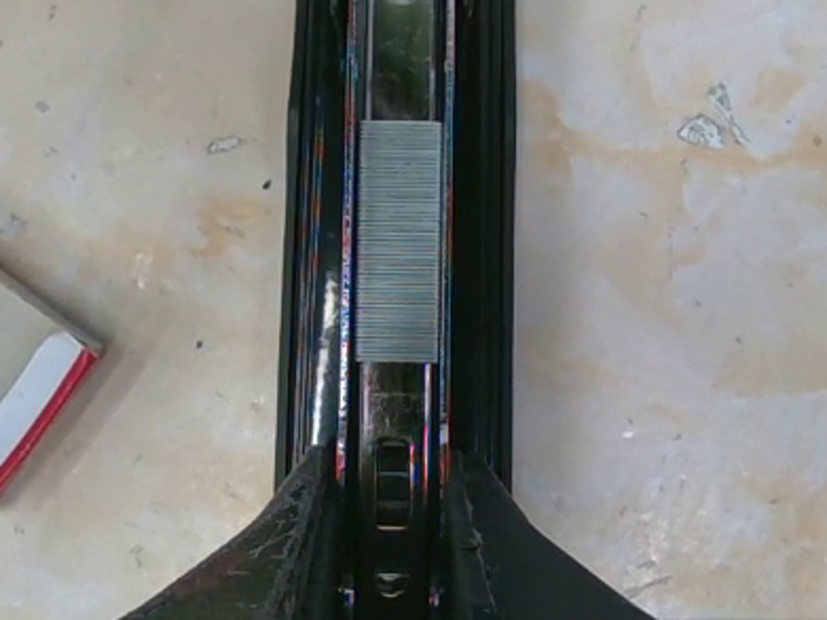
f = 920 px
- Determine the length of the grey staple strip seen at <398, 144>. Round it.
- 3 centimeters
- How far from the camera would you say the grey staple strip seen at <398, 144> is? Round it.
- 13 centimeters
